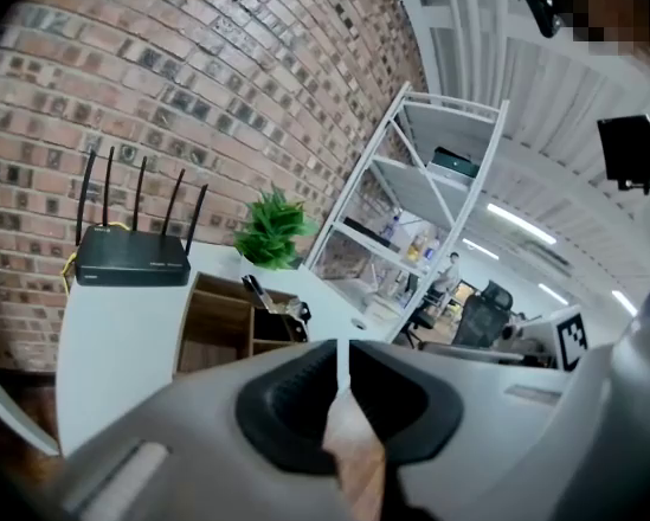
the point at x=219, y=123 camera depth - 403 millimetres
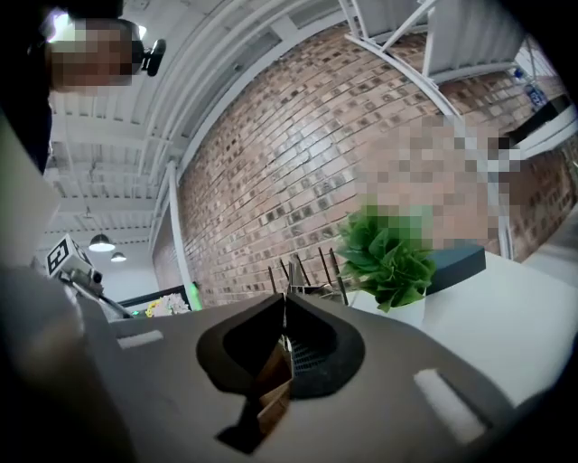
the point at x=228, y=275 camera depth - 973 millimetres
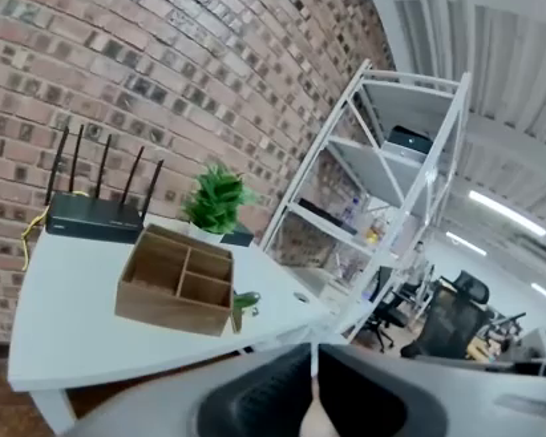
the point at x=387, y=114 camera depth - 1152 millimetres
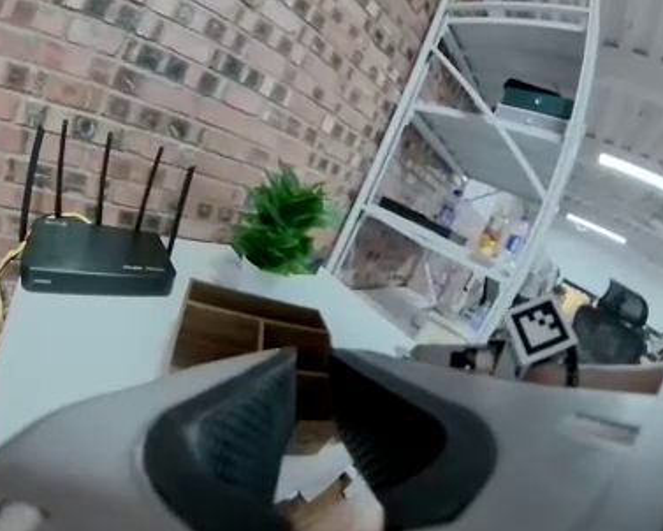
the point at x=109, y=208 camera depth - 464 millimetres
